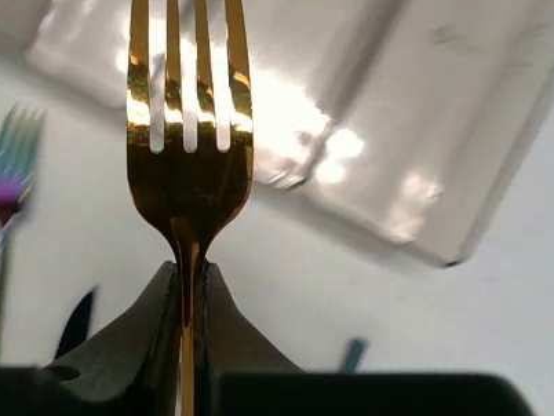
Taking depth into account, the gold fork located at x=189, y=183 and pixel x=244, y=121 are 21 mm apart.
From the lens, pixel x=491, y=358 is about 316 mm away.
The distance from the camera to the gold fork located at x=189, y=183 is 131 mm.
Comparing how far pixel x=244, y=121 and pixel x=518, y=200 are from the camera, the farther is pixel x=518, y=200.
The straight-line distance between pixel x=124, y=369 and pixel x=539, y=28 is 308 mm.
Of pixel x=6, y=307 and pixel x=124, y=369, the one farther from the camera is pixel x=6, y=307.
